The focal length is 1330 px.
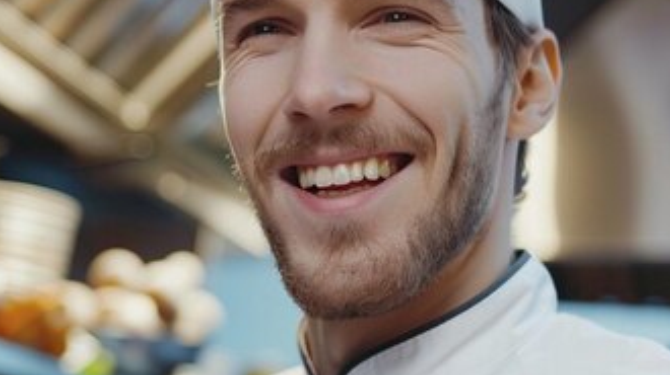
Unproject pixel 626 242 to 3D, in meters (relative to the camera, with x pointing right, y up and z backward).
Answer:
(0.65, -0.12, -3.03)

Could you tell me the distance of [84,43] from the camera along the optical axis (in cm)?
250

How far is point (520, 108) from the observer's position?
1.19 metres

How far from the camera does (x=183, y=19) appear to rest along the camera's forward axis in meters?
2.60

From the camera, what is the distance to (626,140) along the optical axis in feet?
9.79

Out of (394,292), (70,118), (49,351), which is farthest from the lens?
(70,118)

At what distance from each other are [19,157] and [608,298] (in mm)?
1537

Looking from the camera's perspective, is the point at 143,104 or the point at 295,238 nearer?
the point at 295,238

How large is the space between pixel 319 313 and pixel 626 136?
204 centimetres

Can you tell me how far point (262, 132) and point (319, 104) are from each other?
8 centimetres

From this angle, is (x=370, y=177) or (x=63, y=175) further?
(x=63, y=175)

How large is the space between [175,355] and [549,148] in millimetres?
1042

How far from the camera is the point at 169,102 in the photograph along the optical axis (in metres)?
2.72

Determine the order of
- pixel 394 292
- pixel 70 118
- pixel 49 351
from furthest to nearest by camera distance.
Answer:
pixel 70 118 > pixel 49 351 > pixel 394 292

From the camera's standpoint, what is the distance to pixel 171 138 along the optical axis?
2764mm

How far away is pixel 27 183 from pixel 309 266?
1.81 metres

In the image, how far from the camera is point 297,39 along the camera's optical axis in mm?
1089

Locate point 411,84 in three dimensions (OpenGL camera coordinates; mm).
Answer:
(60, 81, -1049)

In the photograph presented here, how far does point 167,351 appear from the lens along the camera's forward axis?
253cm

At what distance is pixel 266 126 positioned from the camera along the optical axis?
109 centimetres

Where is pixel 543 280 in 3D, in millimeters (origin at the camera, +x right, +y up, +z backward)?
(185, -83, -1203)

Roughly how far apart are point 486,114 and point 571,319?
212 millimetres
